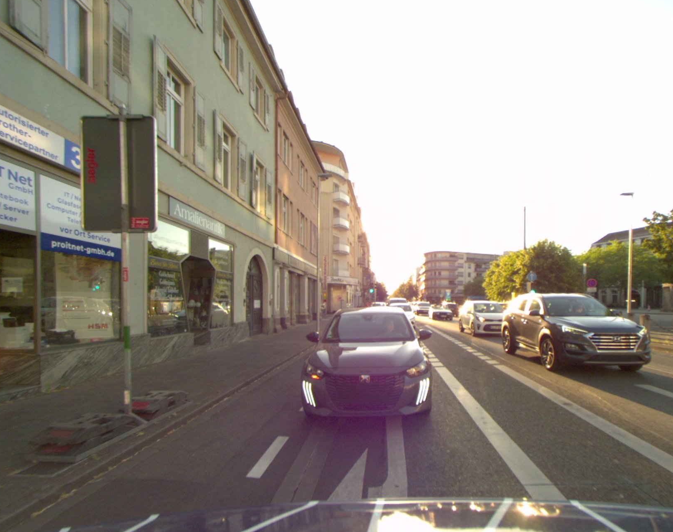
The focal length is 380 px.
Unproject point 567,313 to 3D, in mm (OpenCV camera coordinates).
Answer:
(5437, 1094, 8209)

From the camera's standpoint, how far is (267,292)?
1674 cm

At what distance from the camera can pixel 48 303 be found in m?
7.38

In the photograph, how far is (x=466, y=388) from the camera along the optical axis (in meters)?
6.64

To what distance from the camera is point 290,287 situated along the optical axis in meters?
21.9

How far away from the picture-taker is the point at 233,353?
11.4 metres

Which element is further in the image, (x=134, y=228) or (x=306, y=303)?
(x=306, y=303)

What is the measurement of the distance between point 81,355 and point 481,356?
9.32 m

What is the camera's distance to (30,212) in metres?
6.07

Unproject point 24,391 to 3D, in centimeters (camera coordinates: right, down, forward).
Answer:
(-441, 182, 580)

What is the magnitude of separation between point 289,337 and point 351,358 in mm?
11958

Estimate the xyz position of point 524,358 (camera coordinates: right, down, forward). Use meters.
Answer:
(5.26, 2.56, 9.76)

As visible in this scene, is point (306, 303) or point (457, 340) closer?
point (457, 340)

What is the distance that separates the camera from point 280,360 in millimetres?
9838

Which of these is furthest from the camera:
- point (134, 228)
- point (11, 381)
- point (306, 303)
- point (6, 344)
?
point (306, 303)

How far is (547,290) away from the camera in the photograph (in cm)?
3112

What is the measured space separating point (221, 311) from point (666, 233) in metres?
24.2

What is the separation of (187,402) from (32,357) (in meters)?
2.22

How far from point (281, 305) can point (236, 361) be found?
924cm

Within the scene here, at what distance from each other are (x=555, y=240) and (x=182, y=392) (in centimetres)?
3445

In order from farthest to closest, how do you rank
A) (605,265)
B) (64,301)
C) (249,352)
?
(605,265)
(249,352)
(64,301)

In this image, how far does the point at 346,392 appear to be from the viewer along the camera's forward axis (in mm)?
4231

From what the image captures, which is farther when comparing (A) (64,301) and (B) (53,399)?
(A) (64,301)
